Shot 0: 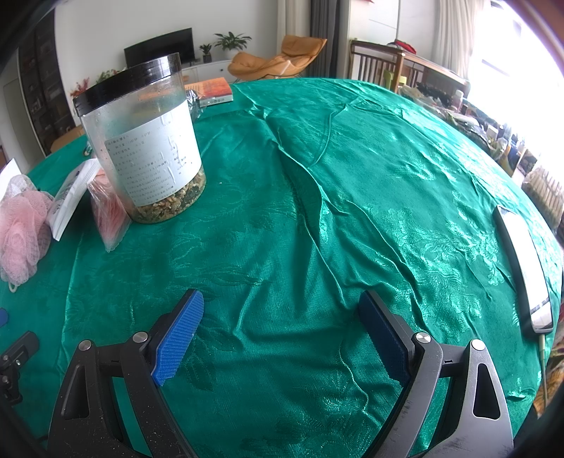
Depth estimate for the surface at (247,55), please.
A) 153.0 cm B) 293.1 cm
A
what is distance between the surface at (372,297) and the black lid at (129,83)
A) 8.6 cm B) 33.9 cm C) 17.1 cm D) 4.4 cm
C
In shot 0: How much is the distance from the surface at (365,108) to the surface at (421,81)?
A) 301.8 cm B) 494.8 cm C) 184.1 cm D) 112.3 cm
A
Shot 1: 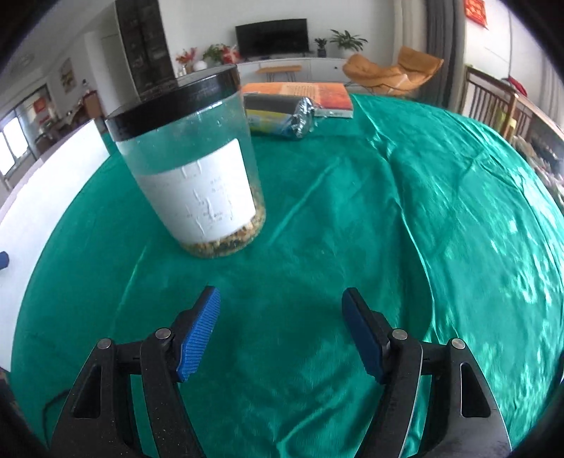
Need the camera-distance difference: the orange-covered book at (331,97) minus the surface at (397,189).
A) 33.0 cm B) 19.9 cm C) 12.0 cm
C
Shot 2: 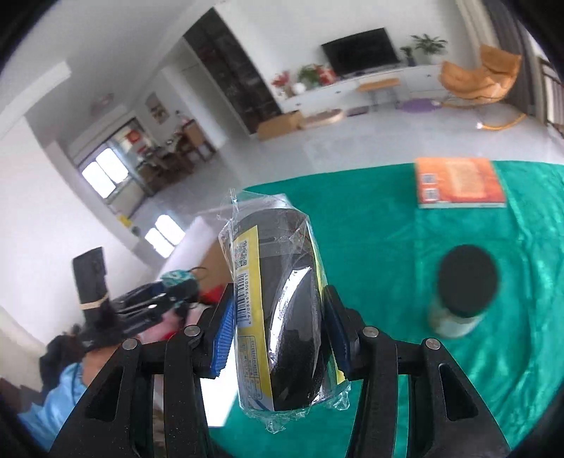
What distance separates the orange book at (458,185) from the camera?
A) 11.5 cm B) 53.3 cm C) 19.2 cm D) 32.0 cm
D
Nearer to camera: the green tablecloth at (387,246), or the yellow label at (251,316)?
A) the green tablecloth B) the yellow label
B
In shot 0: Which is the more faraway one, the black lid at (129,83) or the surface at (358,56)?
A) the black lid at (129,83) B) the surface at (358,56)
B
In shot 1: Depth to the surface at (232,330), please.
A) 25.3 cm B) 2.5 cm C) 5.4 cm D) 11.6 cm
D
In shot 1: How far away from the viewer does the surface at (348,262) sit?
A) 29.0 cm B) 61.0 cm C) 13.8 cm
C
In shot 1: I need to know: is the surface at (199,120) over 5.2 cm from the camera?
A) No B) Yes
B
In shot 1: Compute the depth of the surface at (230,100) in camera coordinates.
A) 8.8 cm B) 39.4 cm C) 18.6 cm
A
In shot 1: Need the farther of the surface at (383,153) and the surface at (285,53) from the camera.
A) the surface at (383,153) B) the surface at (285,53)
B
